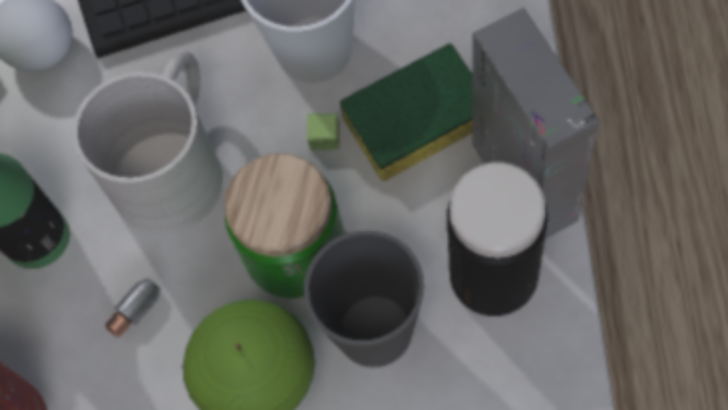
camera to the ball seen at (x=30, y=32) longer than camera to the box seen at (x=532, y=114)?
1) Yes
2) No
1
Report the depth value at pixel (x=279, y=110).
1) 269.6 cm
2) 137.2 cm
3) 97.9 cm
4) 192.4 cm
3
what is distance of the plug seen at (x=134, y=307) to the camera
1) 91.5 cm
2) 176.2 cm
1
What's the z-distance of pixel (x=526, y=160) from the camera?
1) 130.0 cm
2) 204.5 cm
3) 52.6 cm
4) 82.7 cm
4
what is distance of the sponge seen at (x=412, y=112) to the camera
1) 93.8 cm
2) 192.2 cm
1
